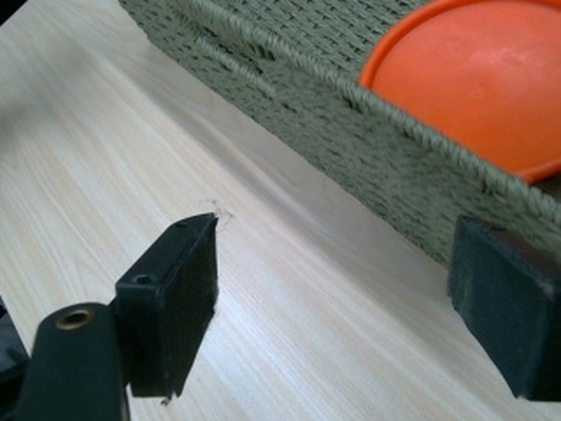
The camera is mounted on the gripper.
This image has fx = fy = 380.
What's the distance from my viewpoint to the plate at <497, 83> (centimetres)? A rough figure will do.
22 cm
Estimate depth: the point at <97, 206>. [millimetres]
328 mm
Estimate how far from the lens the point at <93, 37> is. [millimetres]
418 mm
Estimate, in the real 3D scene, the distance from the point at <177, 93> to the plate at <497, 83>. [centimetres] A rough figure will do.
25 cm
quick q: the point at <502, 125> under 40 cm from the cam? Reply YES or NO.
YES
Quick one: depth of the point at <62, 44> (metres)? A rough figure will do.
0.43 m
